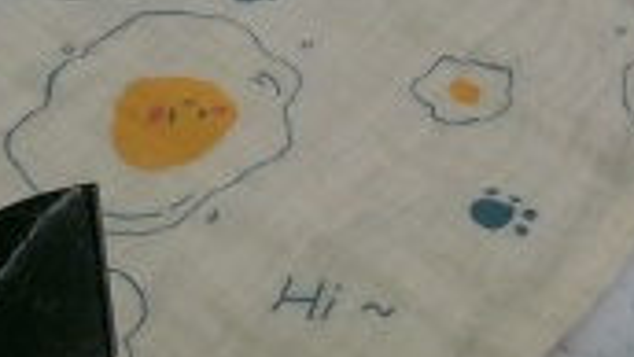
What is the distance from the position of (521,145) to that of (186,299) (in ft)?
0.308

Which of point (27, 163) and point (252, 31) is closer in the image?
point (27, 163)

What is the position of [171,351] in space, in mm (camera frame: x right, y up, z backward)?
(-31, -37, -173)

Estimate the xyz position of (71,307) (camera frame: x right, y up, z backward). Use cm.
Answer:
(-2.8, -1.5, -9.4)

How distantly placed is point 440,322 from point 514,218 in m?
0.035

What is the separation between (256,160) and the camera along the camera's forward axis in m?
0.211

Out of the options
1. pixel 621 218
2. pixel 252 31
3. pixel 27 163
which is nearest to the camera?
pixel 621 218

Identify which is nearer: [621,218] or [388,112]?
[621,218]

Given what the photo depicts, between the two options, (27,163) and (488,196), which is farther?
(27,163)

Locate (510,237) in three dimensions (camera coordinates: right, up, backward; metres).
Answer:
(0.046, -0.014, -0.187)

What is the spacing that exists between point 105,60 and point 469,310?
13.7 centimetres

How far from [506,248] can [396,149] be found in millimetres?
42

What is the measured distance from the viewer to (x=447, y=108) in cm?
21.9

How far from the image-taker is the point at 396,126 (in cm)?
21.5

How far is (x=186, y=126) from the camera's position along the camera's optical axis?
22.1cm

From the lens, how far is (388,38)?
0.243 meters

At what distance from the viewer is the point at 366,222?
0.634ft

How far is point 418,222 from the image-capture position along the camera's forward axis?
0.192 metres

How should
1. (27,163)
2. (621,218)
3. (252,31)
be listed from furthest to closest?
(252,31) → (27,163) → (621,218)

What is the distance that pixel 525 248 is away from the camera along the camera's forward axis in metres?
0.184

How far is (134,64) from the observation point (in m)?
0.243

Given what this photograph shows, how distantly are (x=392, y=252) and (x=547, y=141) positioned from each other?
5.4 centimetres

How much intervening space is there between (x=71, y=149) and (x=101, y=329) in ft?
0.415
